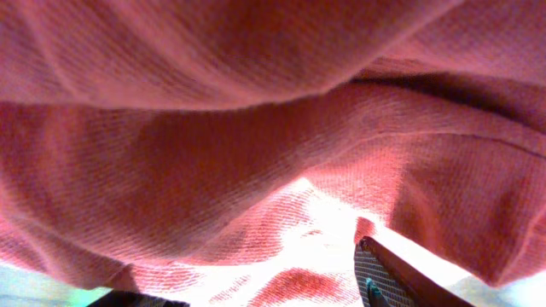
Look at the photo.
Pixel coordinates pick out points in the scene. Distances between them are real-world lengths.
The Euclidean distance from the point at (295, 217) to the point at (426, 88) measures 51 millimetres.
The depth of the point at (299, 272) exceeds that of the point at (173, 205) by 48 millimetres.
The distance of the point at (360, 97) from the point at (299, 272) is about 75 millimetres.
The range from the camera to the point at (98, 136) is 56 millimetres.
